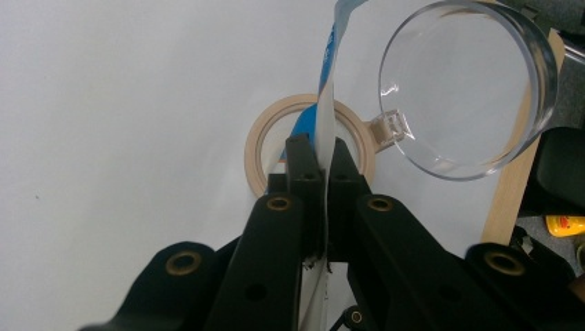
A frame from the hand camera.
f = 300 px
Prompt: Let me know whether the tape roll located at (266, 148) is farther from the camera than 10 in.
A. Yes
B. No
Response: B.

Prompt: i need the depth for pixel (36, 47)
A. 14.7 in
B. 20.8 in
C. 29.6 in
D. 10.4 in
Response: D.

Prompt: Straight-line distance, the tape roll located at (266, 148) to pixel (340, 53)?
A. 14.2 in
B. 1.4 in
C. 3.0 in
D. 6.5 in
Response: D.

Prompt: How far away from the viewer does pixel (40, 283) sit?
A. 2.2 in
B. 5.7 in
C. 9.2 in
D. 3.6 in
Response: C.

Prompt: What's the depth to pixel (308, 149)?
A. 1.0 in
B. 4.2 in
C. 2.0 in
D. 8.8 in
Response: B.

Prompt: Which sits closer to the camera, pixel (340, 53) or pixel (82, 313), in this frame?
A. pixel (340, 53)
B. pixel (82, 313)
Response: B.

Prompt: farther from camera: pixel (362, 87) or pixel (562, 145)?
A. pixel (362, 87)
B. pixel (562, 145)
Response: B.

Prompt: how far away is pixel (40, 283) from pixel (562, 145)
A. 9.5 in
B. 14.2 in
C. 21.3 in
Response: C.

